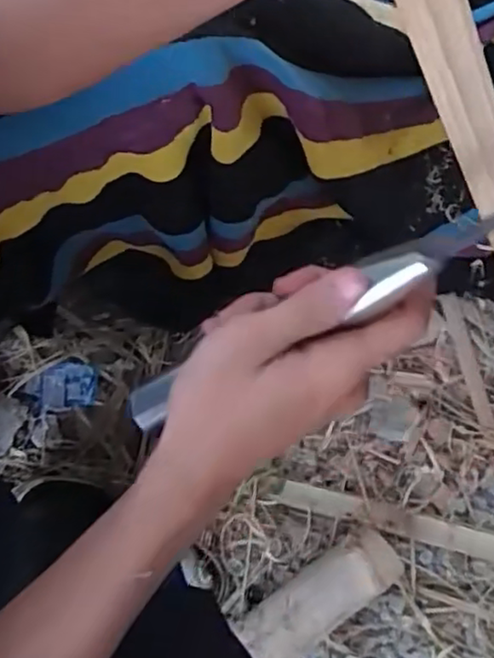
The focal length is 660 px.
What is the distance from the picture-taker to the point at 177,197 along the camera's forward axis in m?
0.591

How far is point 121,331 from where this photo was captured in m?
0.839

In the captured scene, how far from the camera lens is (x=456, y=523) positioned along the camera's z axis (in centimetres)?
81.3

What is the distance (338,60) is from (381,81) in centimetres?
13.5

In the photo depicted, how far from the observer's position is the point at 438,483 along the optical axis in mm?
826

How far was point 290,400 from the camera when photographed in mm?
279

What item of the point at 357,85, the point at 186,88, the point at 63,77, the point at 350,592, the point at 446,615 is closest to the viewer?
the point at 63,77

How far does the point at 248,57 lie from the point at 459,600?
67.7 cm

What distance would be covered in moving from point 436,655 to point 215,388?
678 mm

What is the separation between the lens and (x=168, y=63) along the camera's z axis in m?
0.374

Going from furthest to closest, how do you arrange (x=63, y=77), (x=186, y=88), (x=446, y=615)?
(x=446, y=615), (x=186, y=88), (x=63, y=77)

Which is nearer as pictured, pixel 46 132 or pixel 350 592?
pixel 46 132

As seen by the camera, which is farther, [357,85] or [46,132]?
[357,85]

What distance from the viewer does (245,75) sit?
0.440m

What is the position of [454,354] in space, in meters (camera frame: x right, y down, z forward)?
(0.264, 0.032, 0.835)

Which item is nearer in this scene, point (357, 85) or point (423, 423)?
point (357, 85)

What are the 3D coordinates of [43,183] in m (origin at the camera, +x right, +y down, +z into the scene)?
(-0.136, -0.098, 0.442)

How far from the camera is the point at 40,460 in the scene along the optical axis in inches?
31.75

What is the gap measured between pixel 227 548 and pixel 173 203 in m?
0.426

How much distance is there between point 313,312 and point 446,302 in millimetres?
613

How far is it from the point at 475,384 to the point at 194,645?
55.3 centimetres

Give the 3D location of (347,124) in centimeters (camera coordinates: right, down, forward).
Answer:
(9.8, -19.9, 62.0)

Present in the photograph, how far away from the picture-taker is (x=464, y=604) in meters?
0.806
